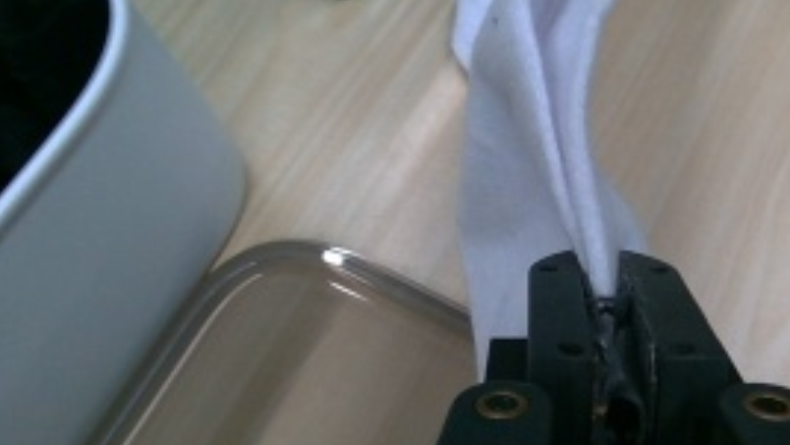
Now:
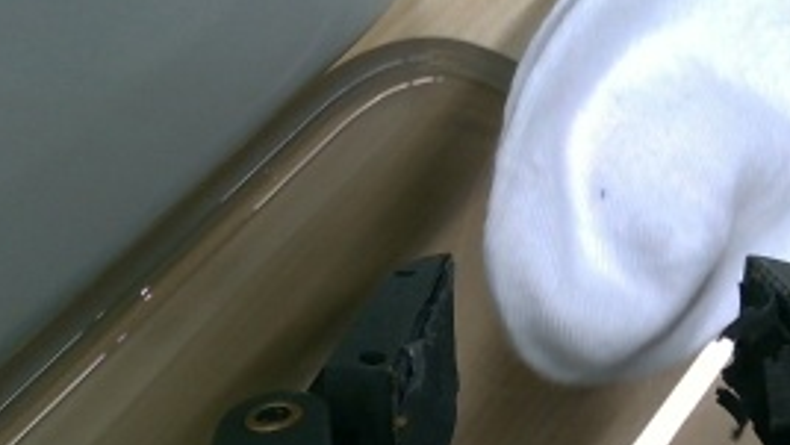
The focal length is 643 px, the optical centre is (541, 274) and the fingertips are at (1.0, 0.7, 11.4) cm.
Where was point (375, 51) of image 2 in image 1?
[233, 259]
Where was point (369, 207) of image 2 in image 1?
[240, 378]
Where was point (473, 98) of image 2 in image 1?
[302, 278]
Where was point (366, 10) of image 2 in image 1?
[212, 238]
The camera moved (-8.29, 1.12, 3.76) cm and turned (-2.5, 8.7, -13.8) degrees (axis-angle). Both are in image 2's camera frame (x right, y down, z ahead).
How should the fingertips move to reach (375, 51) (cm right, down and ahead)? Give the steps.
In image 1: (233, 259)
Lens distortion: small
With the camera's turn undone = (233, 259) rotated by (2.5, -8.7, 13.8) degrees = (119, 136)
Parallax in x = 119 - 375 = -256 px
Pixels from centre = 119 - 541 = -422 px
Depth = (focal length * move right - pixels from centre * move ahead) / parallax = (643 * (-8.29) - (-422) * 3.76) / (-256) = (-5330.47 - (-1586.72)) / (-256) = -3743.75 / (-256) = 14.6 cm
Right of the camera = (x - centre x) * depth / focal length = (375 - 541) * 14.6 / 643 = -3.8 cm
Down from the camera = (y - centre y) * depth / focal length = (51 - 274) * 14.6 / 643 = -5.1 cm
From the fingertips = (right, down, depth) - fingertips = (-3.8, -5.1, 14.6) - (1.0, 0.7, 11.4) = (-4.8, -5.8, 3.2) cm
If I closed now, would that point be between the fingertips? no
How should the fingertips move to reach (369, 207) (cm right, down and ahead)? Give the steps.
In image 1: (240, 378)
Lens distortion: small
With the camera's turn undone = (240, 378) rotated by (2.5, -8.7, 13.8) degrees = (98, 264)
Parallax in x = 98 - 369 = -271 px
Pixels from centre = 98 - 541 = -443 px
Depth = (focal length * move right - pixels from centre * move ahead) / parallax = (643 * (-8.29) - (-443) * 3.76) / (-271) = (-5330.47 - (-1665.68)) / (-271) = -3664.79 / (-271) = 13.5 cm
Right of the camera = (x - centre x) * depth / focal length = (369 - 541) * 13.5 / 643 = -3.6 cm
Down from the camera = (y - centre y) * depth / focal length = (207 - 274) * 13.5 / 643 = -1.4 cm
From the fingertips = (right, down, depth) - fingertips = (-3.6, -1.4, 13.5) - (1.0, 0.7, 11.4) = (-4.6, -2.1, 2.1) cm
If I closed now, would that point be between the fingertips? no
